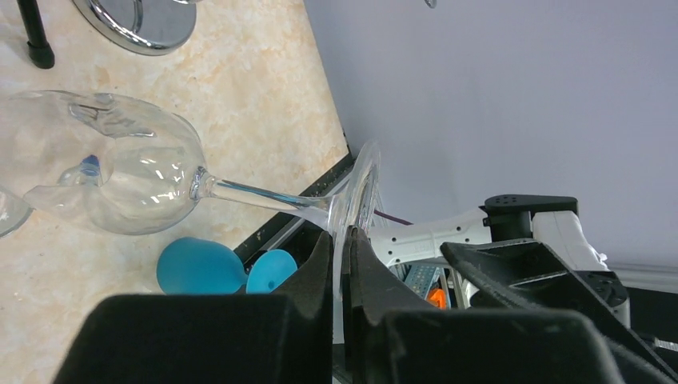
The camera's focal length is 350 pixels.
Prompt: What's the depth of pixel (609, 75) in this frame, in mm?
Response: 560

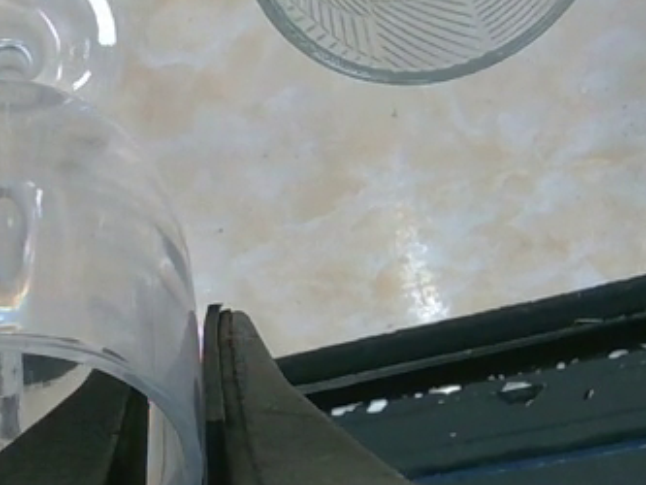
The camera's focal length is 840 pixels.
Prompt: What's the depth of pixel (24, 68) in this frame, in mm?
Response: 284

